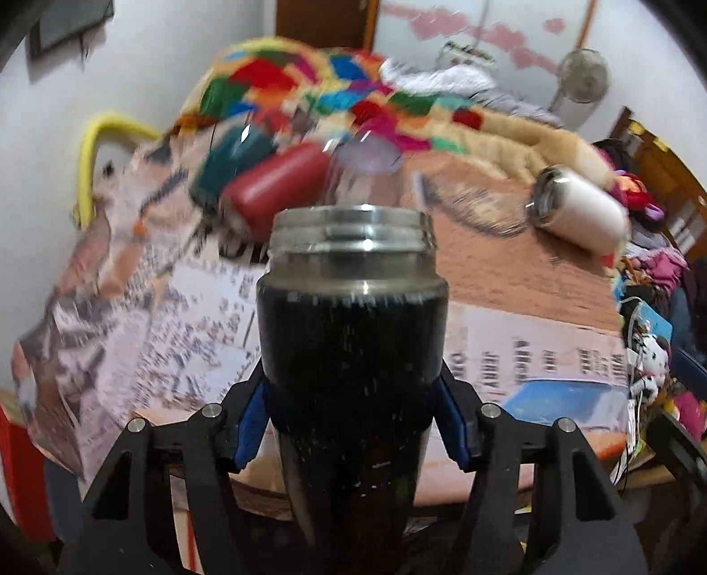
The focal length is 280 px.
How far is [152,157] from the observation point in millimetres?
457

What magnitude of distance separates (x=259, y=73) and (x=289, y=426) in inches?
28.28

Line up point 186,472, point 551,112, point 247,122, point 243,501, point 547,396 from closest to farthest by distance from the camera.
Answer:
point 186,472
point 243,501
point 547,396
point 247,122
point 551,112

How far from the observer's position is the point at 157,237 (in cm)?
34.9

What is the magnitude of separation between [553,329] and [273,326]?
26.4 centimetres

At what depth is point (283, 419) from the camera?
0.09 m

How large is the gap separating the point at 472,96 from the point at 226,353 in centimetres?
83.8

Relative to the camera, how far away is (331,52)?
0.71 m

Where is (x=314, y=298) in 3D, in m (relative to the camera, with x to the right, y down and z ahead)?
(-0.011, 0.003, 0.074)

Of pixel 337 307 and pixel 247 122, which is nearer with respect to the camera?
pixel 337 307

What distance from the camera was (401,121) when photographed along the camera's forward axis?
0.56 metres

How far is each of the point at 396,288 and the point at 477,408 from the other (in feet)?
0.16

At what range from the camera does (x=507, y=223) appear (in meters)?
0.28

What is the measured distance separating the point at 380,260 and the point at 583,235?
12.81 inches

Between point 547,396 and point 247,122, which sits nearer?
point 547,396

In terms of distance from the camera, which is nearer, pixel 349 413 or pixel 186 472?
pixel 186 472

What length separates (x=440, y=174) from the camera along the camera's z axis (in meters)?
0.43

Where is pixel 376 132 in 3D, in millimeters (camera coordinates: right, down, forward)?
(47, -309, 489)

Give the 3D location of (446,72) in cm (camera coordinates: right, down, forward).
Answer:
(33.3, -76.2, 71.5)

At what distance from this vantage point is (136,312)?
0.824 feet

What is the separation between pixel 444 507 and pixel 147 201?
21.82 inches

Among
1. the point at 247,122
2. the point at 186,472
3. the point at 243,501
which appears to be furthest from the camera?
the point at 247,122

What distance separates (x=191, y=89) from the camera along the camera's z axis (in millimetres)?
1137
